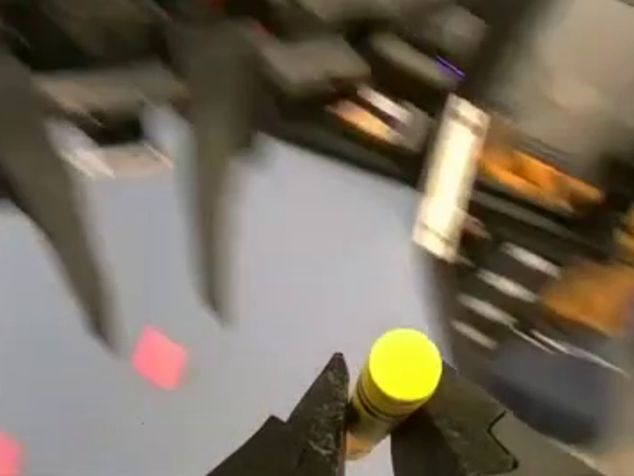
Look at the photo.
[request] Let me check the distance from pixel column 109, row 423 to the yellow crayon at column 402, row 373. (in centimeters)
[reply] 24.2 centimeters
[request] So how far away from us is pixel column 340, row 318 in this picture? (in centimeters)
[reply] 41.7 centimeters
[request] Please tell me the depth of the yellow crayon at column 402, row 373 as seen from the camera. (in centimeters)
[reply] 7.7 centimeters
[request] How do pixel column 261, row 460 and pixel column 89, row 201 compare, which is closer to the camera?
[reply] pixel column 261, row 460
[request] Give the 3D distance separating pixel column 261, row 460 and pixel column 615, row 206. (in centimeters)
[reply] 70.1 centimeters
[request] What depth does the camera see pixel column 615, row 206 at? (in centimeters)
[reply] 66.9 centimeters
